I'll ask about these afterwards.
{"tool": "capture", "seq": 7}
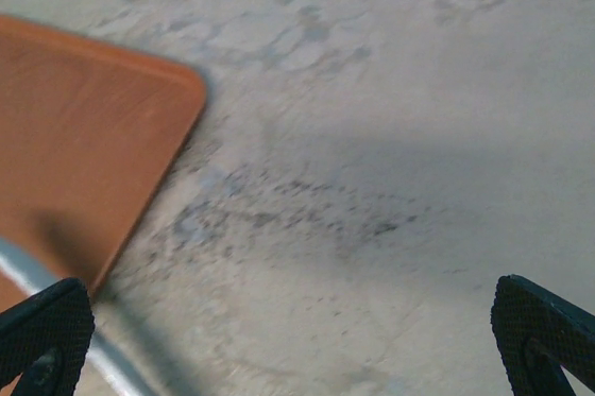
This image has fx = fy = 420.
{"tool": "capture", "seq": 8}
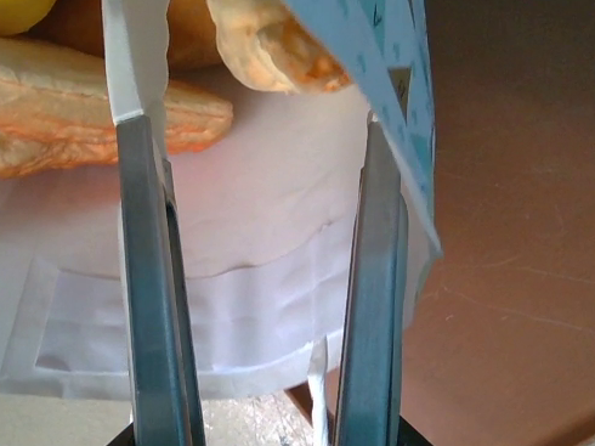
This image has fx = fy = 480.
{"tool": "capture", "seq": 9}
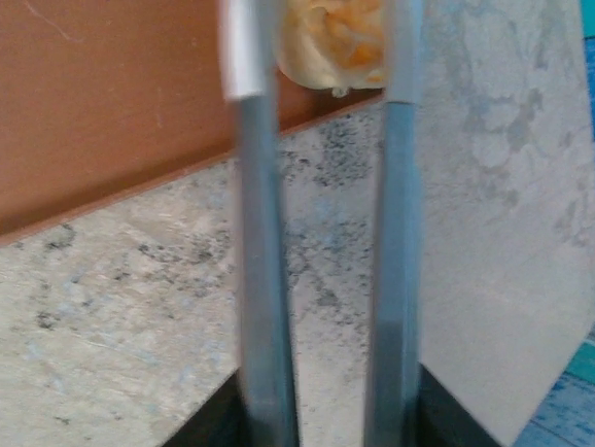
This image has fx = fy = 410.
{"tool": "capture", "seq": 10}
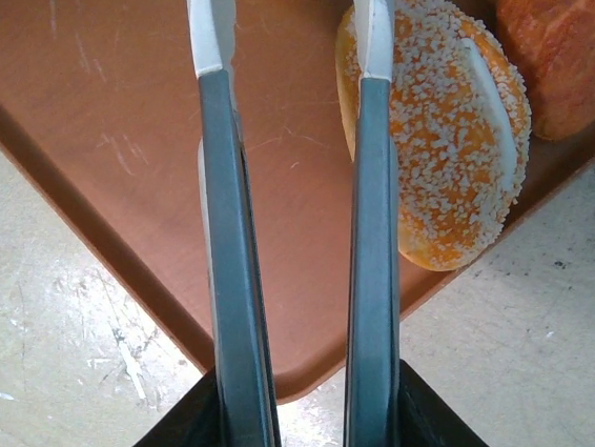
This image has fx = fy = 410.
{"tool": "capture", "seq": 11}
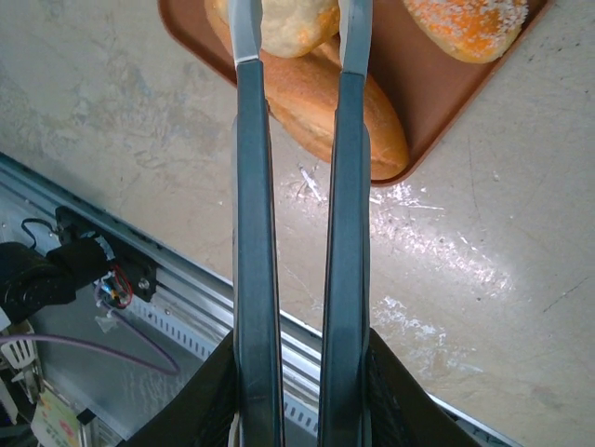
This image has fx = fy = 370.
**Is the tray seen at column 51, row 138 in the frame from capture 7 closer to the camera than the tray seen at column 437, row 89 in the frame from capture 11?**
no

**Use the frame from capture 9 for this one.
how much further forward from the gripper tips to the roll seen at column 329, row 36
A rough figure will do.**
9 cm

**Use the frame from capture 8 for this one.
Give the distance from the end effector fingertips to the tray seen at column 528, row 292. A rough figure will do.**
20 cm

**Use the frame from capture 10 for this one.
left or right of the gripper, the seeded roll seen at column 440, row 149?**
right

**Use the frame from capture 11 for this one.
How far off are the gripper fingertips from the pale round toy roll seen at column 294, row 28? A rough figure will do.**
17 cm

